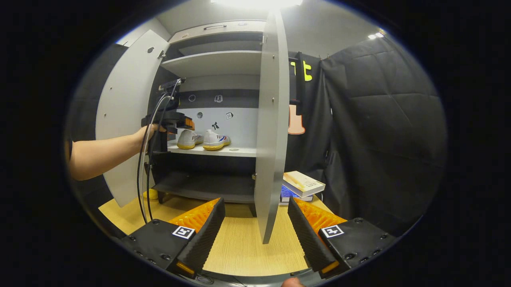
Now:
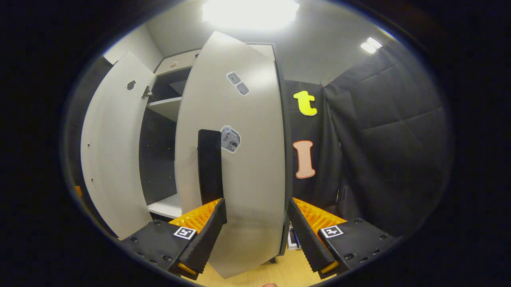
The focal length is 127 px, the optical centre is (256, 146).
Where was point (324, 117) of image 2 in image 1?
[319, 84]
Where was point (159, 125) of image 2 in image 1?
[166, 78]
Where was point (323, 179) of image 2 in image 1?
[312, 140]
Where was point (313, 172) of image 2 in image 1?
[303, 130]
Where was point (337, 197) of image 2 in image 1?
[325, 161]
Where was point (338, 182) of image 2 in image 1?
[327, 145]
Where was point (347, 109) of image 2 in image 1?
[340, 78]
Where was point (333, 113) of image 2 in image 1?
[328, 82]
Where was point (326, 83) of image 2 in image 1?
[324, 57]
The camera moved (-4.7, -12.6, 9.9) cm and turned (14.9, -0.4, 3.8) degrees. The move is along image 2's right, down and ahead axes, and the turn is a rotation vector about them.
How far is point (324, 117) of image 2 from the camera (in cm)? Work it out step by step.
Same point in image 1: (319, 84)
Lens distortion: too large to triangulate
Depth by eye ≈ 93.5 cm
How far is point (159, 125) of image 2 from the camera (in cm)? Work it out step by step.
Same point in image 1: (166, 78)
Lens distortion: too large to triangulate
Depth by eye ≈ 43.0 cm
